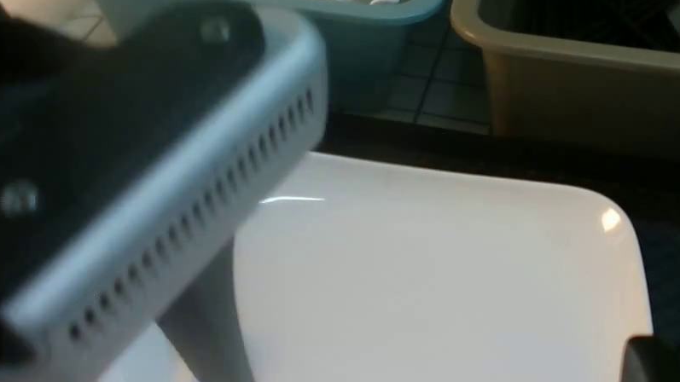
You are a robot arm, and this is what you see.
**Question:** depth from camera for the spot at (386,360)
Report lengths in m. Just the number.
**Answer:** 0.352

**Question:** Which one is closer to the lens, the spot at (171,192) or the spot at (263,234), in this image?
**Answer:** spot at (171,192)

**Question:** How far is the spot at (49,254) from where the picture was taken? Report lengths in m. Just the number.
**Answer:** 0.123

